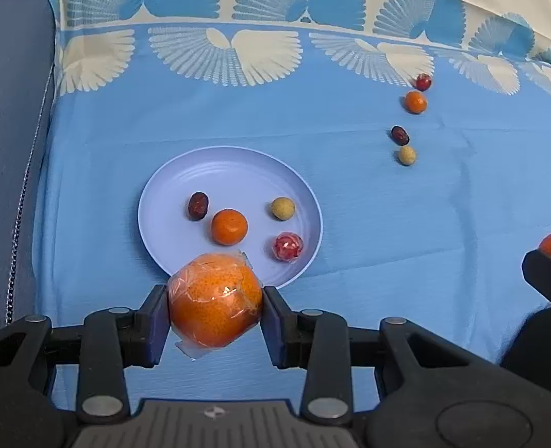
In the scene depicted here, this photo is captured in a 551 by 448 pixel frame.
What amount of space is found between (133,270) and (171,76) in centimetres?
33.8

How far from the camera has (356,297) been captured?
400 mm

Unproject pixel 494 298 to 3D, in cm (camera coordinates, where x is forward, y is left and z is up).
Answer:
(42.7, -28.3, -9.7)

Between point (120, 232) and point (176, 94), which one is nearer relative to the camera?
point (120, 232)

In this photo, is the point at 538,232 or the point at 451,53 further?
the point at 451,53

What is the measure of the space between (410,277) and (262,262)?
174 mm

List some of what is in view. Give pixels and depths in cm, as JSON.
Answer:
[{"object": "pale blue plate", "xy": [172, 182], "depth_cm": 42.9}, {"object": "red wrapped fruit", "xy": [288, 247], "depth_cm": 39.5}, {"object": "yellowish fruit", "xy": [282, 208], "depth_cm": 42.9}, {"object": "patterned cloth", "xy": [461, 218], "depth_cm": 49.0}, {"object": "dark date", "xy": [198, 205], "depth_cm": 40.8}]

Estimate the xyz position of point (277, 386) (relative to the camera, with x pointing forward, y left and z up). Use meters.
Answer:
(0.335, -0.005, -0.151)

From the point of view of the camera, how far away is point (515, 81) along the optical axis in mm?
769

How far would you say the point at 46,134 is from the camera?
17.23 inches

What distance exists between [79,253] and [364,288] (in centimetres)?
30.7

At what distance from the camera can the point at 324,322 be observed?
0.333 feet

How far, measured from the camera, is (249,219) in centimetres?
42.8

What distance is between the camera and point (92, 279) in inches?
13.82

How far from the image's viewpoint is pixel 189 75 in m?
0.56

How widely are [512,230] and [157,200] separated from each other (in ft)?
1.63

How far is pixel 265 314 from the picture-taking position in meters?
0.13

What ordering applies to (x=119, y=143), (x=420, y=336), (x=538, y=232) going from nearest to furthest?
(x=420, y=336)
(x=119, y=143)
(x=538, y=232)
